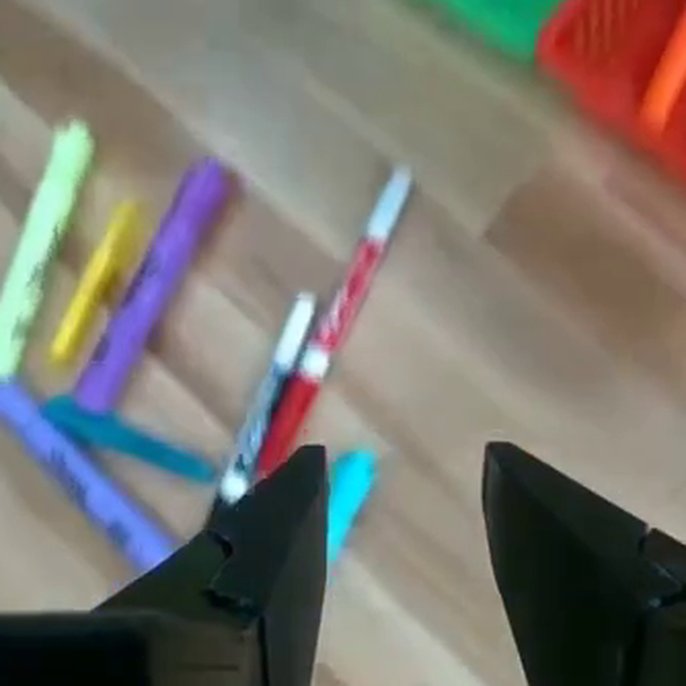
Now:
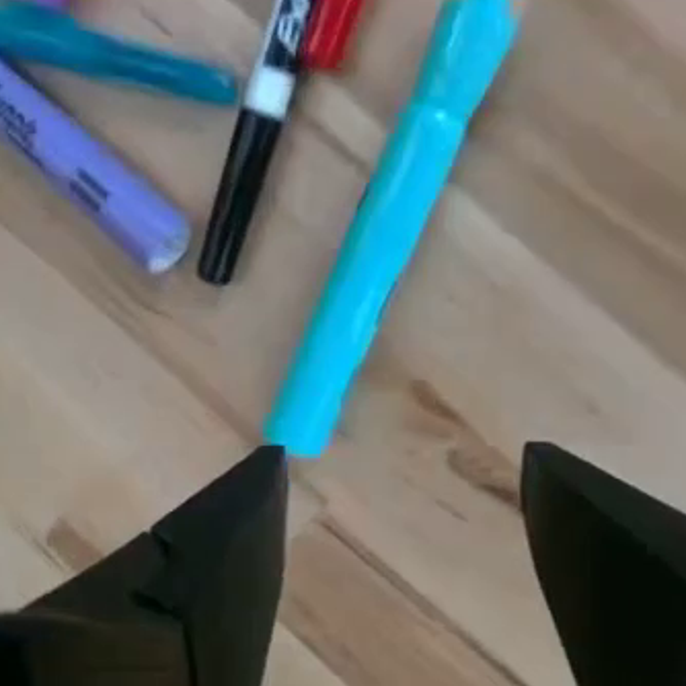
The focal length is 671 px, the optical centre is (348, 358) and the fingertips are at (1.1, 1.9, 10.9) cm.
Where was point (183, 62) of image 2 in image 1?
[183, 455]
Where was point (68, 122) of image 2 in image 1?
[108, 484]
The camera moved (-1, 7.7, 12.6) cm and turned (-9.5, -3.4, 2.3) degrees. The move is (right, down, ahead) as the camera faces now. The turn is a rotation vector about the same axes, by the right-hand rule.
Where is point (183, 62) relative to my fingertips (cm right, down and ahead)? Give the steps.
Match in image 1: (183, 455)
Lens distortion: small
Without the rotation = (183, 455) rotated by (9.5, 3.4, -2.3) degrees = (228, 348)
Parallax in y = 348 - 62 = 286 px
Pixels from centre = 348 - 358 = -10 px
Depth = (focal length * move down - pixels from centre * move ahead) / parallax = (671 * 7.7 - (-10) * 12.6) / 286 = (5166.7 - (-126)) / 286 = 5292.7 / 286 = 18.5 cm
Right of the camera = (x - centre x) * depth / focal length = (183 - 348) * 18.5 / 671 = -4.5 cm
Down from the camera = (y - centre y) * depth / focal length = (62 - 358) * 18.5 / 671 = -8.2 cm
From the fingertips = (right, down, depth) - fingertips = (-4.5, -8.2, 18.5) - (1.1, 1.9, 10.9) = (-5.6, -10.1, 7.6) cm
Between the fingers? no
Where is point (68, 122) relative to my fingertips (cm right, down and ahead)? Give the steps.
Match in image 1: (108, 484)
Lens distortion: small
Without the rotation = (108, 484) rotated by (9.5, 3.4, -2.3) degrees = (159, 378)
Parallax in y = 378 - 122 = 256 px
Pixels from centre = 378 - 358 = 20 px
Depth = (focal length * move down - pixels from centre * move ahead) / parallax = (671 * 7.7 - 20 * 12.6) / 256 = (5166.7 - 252) / 256 = 4914.7 / 256 = 19.2 cm
Right of the camera = (x - centre x) * depth / focal length = (68 - 348) * 19.2 / 671 = -8.0 cm
Down from the camera = (y - centre y) * depth / focal length = (122 - 358) * 19.2 / 671 = -6.8 cm
From the fingertips = (right, down, depth) - fingertips = (-8.0, -6.8, 19.2) - (1.1, 1.9, 10.9) = (-9.1, -8.7, 8.3) cm
Between the fingers? no
